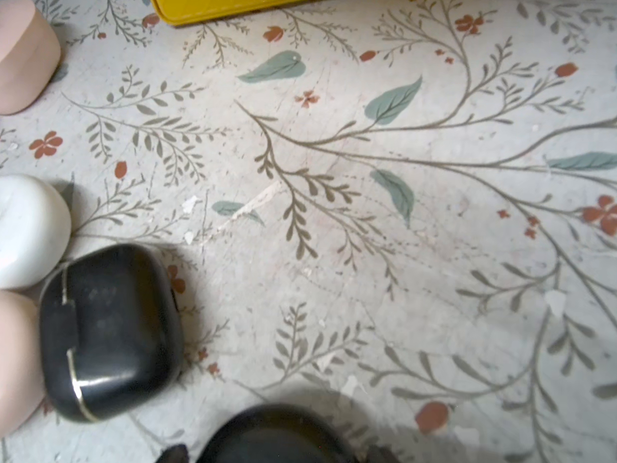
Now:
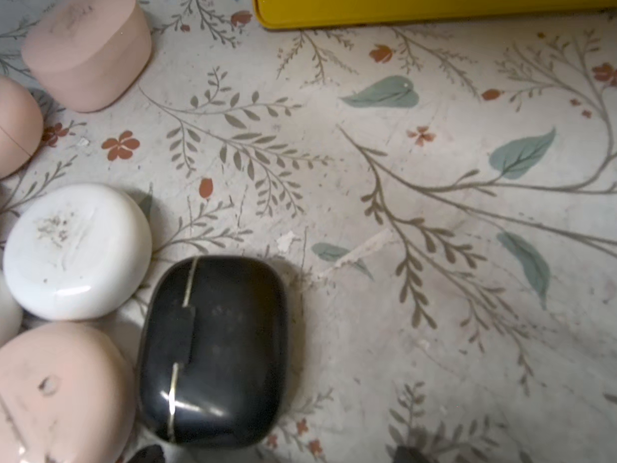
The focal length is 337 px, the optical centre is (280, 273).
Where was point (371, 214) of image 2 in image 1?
[263, 171]
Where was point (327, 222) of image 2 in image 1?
[225, 183]
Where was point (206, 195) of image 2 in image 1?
[121, 175]
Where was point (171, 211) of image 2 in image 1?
[91, 193]
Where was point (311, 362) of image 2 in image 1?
[211, 301]
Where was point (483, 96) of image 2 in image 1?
[361, 57]
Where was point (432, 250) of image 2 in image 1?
[315, 193]
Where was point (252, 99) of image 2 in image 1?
[161, 88]
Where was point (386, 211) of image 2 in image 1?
[276, 166]
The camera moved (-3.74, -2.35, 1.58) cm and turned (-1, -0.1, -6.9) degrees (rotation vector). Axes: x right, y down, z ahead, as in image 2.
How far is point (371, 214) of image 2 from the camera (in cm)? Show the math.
Match in image 1: (263, 171)
Lens distortion: small, but non-square pixels can throw off triangulation
Depth ≈ 13.1 cm
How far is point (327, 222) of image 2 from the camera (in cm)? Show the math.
Match in image 1: (225, 183)
Lens distortion: small, but non-square pixels can throw off triangulation
Depth ≈ 13.1 cm
